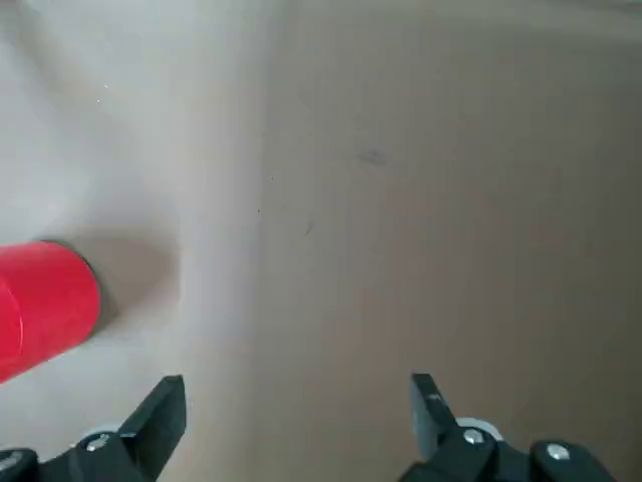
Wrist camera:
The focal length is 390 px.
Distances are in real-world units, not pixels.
Could you work out the distance between pixel [120, 330] and pixel [345, 262]? Answer: About 39.1 cm.
Quick check: how far is pixel [39, 293] from pixel [578, 113]? Answer: About 82.4 cm.
Does pixel [120, 330] or pixel [39, 293] sit farther from the camera? Answer: Pixel [120, 330].
Let me check the distance from pixel [299, 323] to pixel [43, 163]. Answer: About 48.9 cm.
What's the camera depth reading for pixel [299, 323]? Answer: About 63.8 cm.
Can you tell how far pixel [43, 163] is from the camera? Answer: About 62.2 cm.
How far back from the lens is pixel [578, 113]? Answer: About 60.4 cm.
